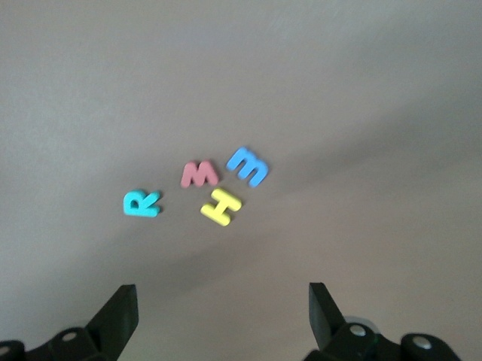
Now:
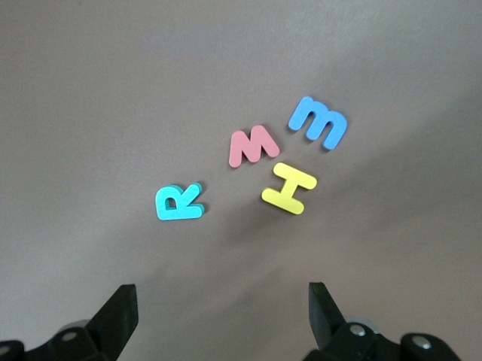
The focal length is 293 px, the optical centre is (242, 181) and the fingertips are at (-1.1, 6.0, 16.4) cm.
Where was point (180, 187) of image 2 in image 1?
[143, 192]
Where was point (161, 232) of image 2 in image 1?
[124, 223]
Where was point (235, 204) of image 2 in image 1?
[181, 212]
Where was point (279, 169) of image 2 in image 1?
[216, 193]
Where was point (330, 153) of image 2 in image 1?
[253, 189]
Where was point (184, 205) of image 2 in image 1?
[144, 207]
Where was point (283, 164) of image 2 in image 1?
[219, 190]
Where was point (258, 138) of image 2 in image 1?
[204, 170]
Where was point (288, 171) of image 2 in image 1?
[222, 195]
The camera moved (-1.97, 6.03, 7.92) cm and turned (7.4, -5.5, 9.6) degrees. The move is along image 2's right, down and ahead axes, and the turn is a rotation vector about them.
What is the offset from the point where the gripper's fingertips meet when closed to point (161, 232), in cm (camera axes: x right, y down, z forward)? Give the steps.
Same point in image 1: (124, 223)
Lens distortion: small
Corrected for the turn = (124, 223) rotated by (-7.4, 5.5, -9.6) degrees = (164, 277)
Shift in y = 277 − 232 = 45 px
Pixels from centre = 277 − 181 = 96 px
Depth = (focal length × move down − pixels from centre × move ahead) ÷ shift = (293 × 6.03 − 96 × 7.92) ÷ 45 = (1766.79 − 760.32) ÷ 45 = 1006.47 ÷ 45 = 22.4 cm
Right of the camera = (x − centre x) × depth ÷ focal length = (161 − 242) × 22.4 ÷ 293 = -6.2 cm
Down from the camera = (y − centre y) × depth ÷ focal length = (232 − 181) × 22.4 ÷ 293 = 3.9 cm
Offset = (right, down, depth) − fingertips = (-6.2, 3.9, 22.4) − (-1.1, 6.0, 16.4) = (-5.1, -2.1, 6.0) cm
Between the fingers? no
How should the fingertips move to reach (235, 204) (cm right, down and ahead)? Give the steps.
Same point in image 1: (181, 212)
Lens distortion: small
Corrected for the turn = (181, 212) rotated by (-7.4, 5.5, -9.6) degrees = (218, 258)
Shift in y = 258 − 204 = 54 px
Pixels from centre = 258 − 181 = 77 px
Depth = (focal length × move down − pixels from centre × move ahead) ÷ shift = (293 × 6.03 − 77 × 7.92) ÷ 54 = (1766.79 − 609.84) ÷ 54 = 1156.95 ÷ 54 = 21.4 cm
Right of the camera = (x − centre x) × depth ÷ focal length = (235 − 242) × 21.4 ÷ 293 = -0.5 cm
Down from the camera = (y − centre y) × depth ÷ focal length = (204 − 181) × 21.4 ÷ 293 = 1.7 cm
Offset = (right, down, depth) − fingertips = (-0.5, 1.7, 21.4) − (-1.1, 6.0, 16.4) = (0.6, -4.3, 5.0) cm
Between the fingers? no
